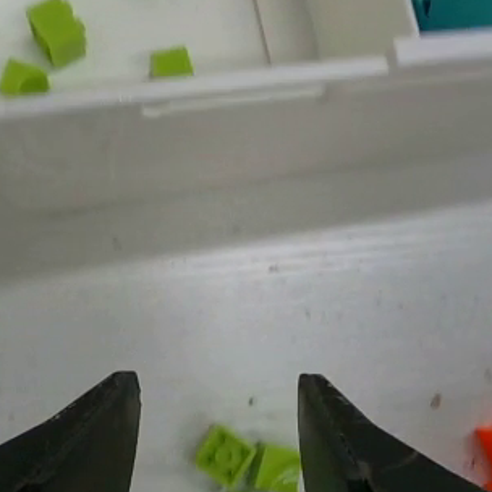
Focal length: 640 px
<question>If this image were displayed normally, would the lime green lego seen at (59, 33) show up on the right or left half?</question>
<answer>left</answer>
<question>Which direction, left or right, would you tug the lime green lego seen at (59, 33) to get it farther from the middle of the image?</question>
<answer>left</answer>
